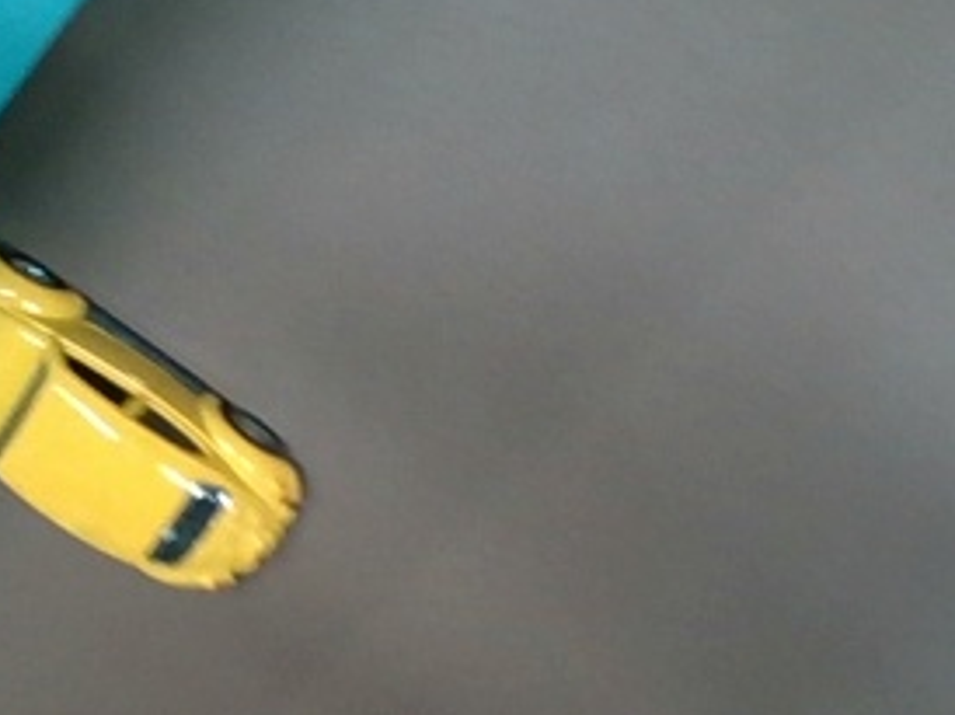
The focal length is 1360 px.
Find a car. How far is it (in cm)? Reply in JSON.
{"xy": [99, 423], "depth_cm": 32.8}
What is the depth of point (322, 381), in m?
0.350
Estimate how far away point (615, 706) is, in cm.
36.7
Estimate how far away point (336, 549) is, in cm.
36.4
